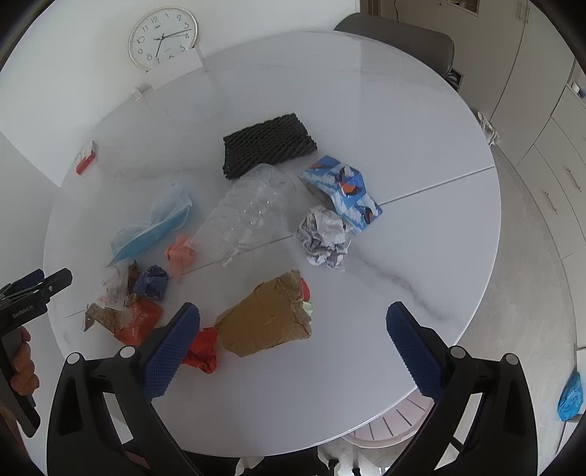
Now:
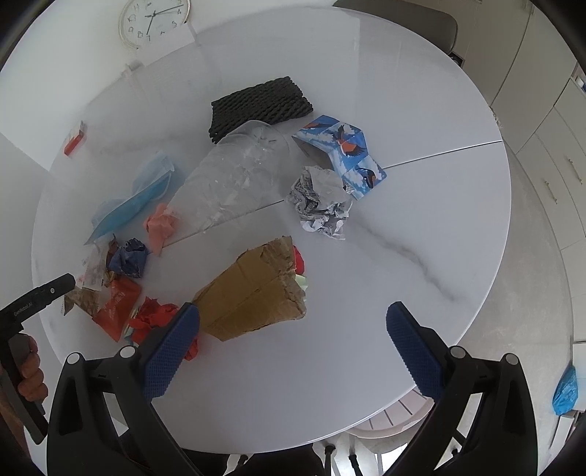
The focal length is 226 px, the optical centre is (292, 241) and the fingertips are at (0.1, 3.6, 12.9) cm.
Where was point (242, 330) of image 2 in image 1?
[258, 348]
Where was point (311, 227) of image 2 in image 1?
[316, 262]
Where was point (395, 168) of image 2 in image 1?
[390, 203]
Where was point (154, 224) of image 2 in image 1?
[175, 254]
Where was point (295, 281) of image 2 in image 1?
[302, 309]
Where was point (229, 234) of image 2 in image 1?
[244, 265]
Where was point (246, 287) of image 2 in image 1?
[263, 314]
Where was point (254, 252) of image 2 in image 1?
[269, 284]
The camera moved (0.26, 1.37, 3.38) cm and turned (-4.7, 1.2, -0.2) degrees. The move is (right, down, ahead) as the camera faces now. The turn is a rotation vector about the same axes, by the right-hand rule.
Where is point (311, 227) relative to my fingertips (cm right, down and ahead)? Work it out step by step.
Match in image 1: (316, 262)
Lens distortion: small
With the camera's turn undone = (316, 262) rotated by (4.7, -1.2, 0.2) degrees = (311, 243)
Parallax in y = 243 − 227 = 16 px
Pixels from centre = 243 − 241 = 2 px
Depth = (focal length × move down − pixels from centre × move ahead) / parallax = (226 × 1.37 − 2 × 3.38) / 16 = (309.62 − 6.76) / 16 = 302.86 / 16 = 18.9 cm
Right of the camera = (x − centre x) × depth / focal length = (311 − 292) × 18.9 / 226 = 1.6 cm
Down from the camera = (y − centre y) × depth / focal length = (227 − 241) × 18.9 / 226 = -1.2 cm
Offset = (right, down, depth) − fingertips = (1.6, -1.2, 18.9) − (0.1, 3.6, 12.9) = (1.5, -4.8, 6.0) cm
Between the fingers? no
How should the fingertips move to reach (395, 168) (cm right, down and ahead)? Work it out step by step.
Match in image 1: (390, 203)
Lens distortion: too large to triangulate
Estimated depth ≈ 22.2 cm
Right of the camera ≈ 11.4 cm
Down from the camera ≈ -8.1 cm
Offset = (right, down, depth) − fingertips = (11.4, -8.1, 22.2) − (0.1, 3.6, 12.9) = (11.3, -11.7, 9.3) cm
Between the fingers? no
